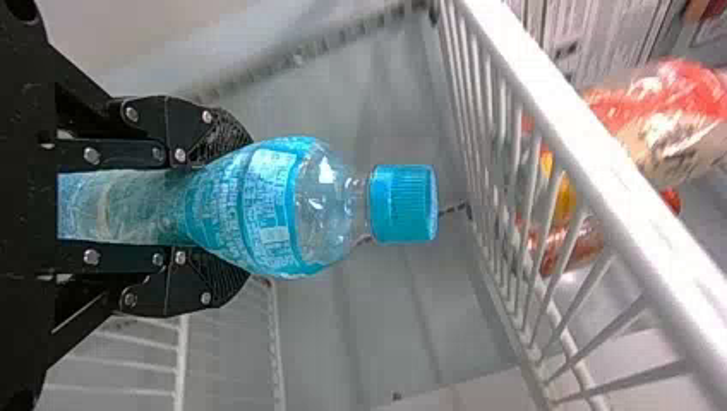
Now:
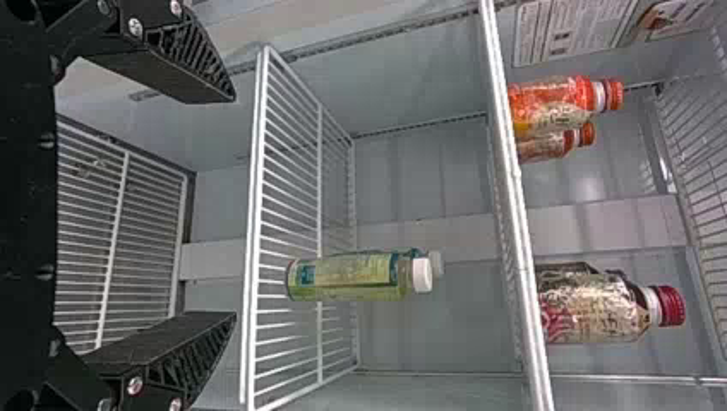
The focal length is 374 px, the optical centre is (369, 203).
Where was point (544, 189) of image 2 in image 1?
[590, 306]
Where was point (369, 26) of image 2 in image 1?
[224, 62]
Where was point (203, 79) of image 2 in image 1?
moved
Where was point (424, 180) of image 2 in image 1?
[393, 324]
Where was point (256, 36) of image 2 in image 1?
out of view
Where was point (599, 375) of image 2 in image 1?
out of view
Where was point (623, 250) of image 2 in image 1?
out of view
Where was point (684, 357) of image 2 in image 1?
out of view
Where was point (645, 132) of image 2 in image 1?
[707, 192]
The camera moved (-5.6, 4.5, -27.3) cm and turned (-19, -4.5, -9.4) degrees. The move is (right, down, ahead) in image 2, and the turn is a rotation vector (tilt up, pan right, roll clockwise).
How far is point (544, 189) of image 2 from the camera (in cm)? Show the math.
Match in image 1: (590, 306)
Lens distortion: small
Without the rotation = (590, 306) rotated by (19, 4.5, 9.4) degrees = (609, 219)
Parallax in x = 609 - 544 = 65 px
Pixels from centre = 609 - 369 = 240 px
Depth = (focal length * move right - pixels from centre * move ahead) / parallax = (374 * (-5.6) - 240 * (-27.3)) / 65 = (-2094.4 - (-6552)) / 65 = 4457.6 / 65 = 68.6 cm
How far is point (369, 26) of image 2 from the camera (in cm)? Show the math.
Match in image 1: (224, 62)
Lens distortion: small
Without the rotation = (224, 62) rotated by (19, 4.5, 9.4) degrees = (270, -126)
Parallax in y = -126 - 26 = -152 px
Pixels from centre = -126 - 203 = -329 px
Depth = (focal length * move down - pixels from centre * move ahead) / parallax = (374 * 4.5 - (-329) * (-27.3)) / (-152) = (1683 - 8981.7) / (-152) = -7298.7 / (-152) = 48.0 cm
